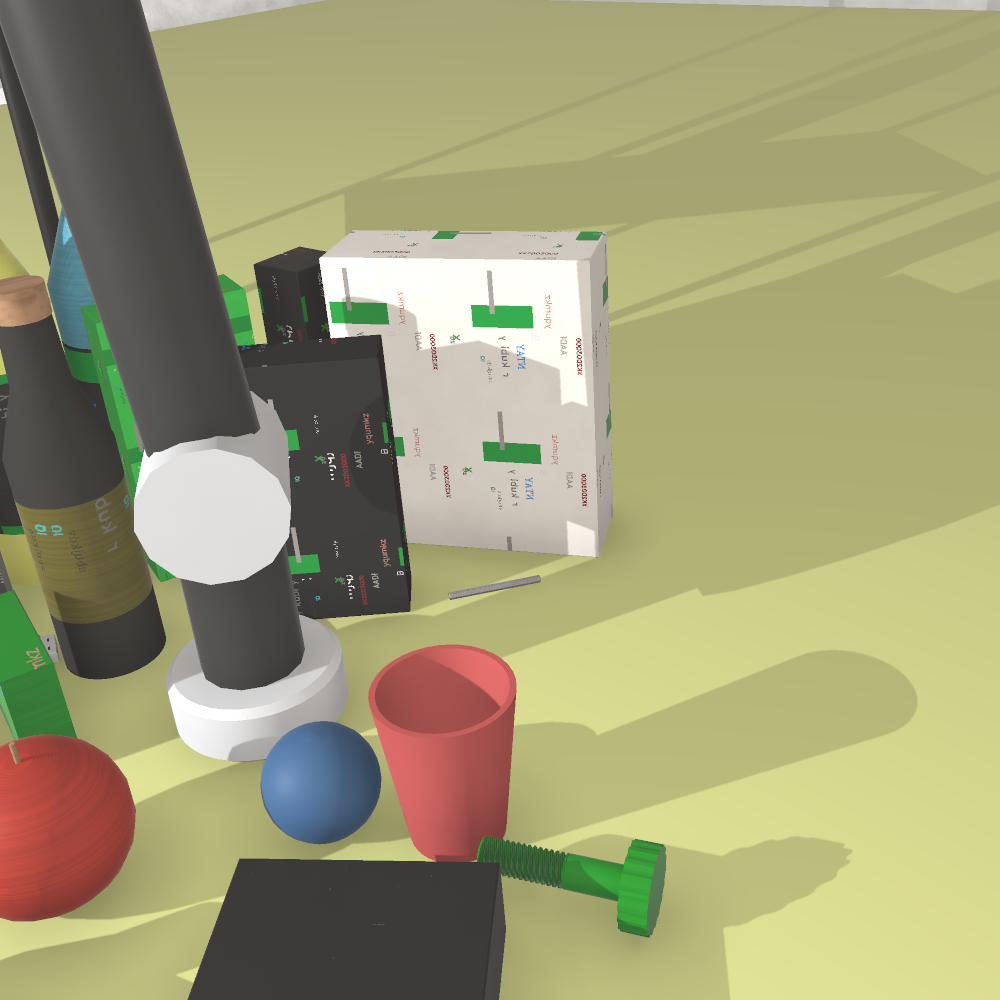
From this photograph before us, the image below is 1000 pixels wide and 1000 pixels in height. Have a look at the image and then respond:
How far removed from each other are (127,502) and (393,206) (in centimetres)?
99.1

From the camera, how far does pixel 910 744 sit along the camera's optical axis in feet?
1.940

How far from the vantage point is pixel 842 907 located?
1.658 feet

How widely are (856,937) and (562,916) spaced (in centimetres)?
12.4

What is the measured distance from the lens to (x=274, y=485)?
545 millimetres

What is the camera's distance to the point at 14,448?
2.037 feet

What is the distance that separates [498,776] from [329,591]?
228mm

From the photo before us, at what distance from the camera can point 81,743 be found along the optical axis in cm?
53.2

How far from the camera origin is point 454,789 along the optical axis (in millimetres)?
512

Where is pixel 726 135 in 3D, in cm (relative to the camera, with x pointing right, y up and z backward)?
(34.9, 56.2, -179.9)

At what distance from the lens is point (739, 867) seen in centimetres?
52.9

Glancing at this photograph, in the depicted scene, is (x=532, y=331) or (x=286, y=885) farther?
(x=532, y=331)

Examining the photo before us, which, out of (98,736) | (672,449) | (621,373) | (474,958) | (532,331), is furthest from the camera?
(621,373)

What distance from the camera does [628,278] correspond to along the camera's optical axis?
124.6cm

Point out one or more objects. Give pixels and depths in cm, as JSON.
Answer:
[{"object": "bolt", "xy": [591, 876], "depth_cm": 49.8}]

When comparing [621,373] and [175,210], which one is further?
[621,373]

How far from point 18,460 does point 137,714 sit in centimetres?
15.5

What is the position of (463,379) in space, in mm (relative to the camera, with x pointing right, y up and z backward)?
(-23, 75, -725)
